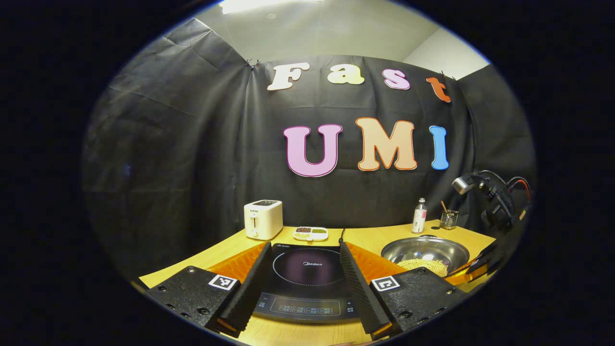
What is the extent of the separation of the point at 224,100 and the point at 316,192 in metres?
0.836

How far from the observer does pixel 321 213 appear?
792 millimetres

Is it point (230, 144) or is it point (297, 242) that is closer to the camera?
point (297, 242)

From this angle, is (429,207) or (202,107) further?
(429,207)

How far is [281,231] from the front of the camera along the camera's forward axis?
0.707m

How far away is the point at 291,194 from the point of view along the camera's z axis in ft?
2.693

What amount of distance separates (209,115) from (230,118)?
0.580 feet

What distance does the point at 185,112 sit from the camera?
1.588 ft

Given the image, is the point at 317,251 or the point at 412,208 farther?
the point at 412,208

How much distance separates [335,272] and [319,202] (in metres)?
0.514

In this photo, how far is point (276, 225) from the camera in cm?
65.3

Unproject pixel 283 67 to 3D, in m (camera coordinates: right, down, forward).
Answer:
(-0.183, -0.933, 0.885)

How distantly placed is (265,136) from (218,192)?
45.2cm

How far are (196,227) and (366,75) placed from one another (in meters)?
1.397

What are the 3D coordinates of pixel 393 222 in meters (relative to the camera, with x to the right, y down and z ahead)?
(0.488, 0.301, 0.731)

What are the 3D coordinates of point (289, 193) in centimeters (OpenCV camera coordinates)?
(-9.9, 11.5, 82.4)

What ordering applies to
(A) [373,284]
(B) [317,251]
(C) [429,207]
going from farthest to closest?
1. (C) [429,207]
2. (B) [317,251]
3. (A) [373,284]

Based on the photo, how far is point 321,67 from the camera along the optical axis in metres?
0.819

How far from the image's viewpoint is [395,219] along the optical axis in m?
0.729

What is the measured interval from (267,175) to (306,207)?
0.963ft

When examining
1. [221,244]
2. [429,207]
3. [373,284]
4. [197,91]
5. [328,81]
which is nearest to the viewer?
[373,284]

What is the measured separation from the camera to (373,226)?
29.45 inches

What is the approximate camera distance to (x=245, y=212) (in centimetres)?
58.3
